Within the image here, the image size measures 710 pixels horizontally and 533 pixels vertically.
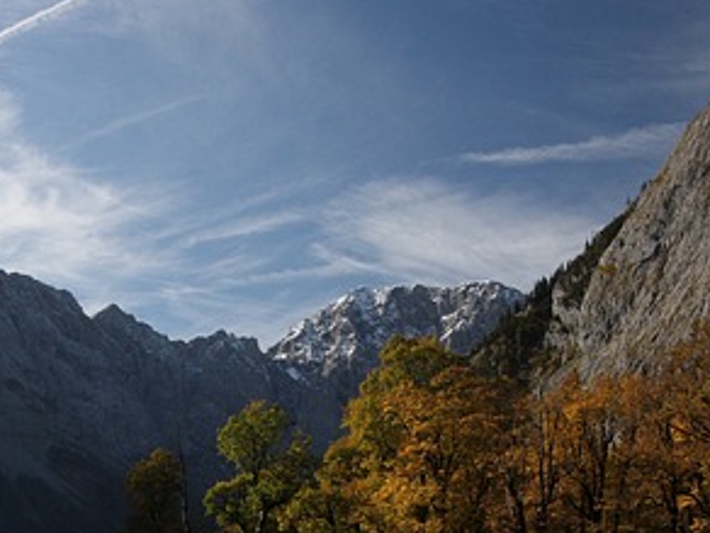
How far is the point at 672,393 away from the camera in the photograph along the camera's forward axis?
7130cm

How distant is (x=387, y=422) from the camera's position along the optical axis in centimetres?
6829

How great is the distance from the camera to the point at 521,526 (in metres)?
68.3

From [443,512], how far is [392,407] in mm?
8012

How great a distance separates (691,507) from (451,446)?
18.1m

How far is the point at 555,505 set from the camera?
70861 millimetres

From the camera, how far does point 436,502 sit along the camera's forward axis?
6146cm

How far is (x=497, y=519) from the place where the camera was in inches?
2902

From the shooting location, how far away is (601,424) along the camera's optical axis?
243ft

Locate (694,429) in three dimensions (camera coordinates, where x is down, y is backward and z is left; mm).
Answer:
(11325, -69630, -22775)

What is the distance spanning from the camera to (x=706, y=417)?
70046mm

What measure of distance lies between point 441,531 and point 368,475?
10.6 m

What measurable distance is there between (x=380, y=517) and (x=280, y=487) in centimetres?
1500

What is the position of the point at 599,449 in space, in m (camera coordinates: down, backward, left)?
(13.62, -74.04, -17.75)

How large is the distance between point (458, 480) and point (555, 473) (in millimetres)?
10698

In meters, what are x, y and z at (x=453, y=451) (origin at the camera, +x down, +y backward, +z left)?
(12.11, -63.90, -6.30)

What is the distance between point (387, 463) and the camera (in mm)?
67114
